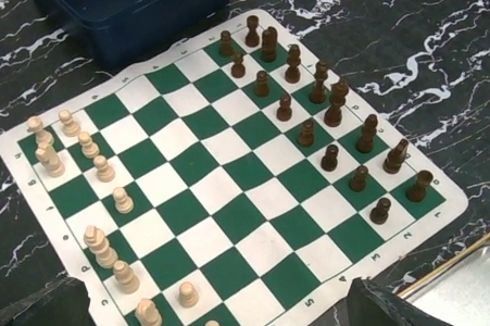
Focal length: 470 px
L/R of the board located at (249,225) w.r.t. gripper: right
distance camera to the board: 42.0 cm
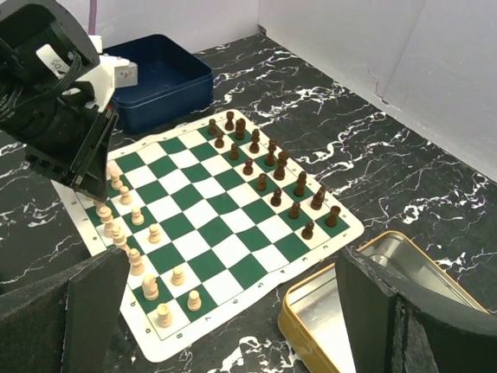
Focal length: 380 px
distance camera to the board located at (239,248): 49.1 cm
